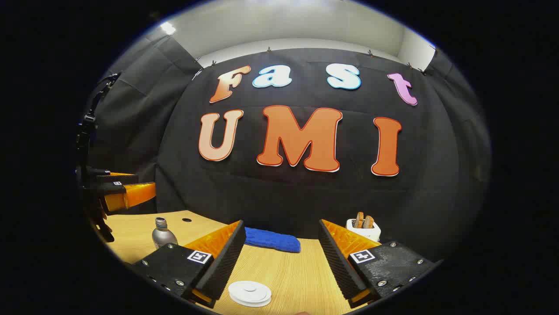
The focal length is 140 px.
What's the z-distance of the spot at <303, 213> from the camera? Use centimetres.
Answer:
58.2 centimeters
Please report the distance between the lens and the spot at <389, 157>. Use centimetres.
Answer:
46.7 centimeters
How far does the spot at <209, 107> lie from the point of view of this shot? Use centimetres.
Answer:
81.2 centimeters
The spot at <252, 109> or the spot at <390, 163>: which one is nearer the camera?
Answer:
The spot at <390, 163>
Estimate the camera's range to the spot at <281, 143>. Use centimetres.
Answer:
64.6 centimeters
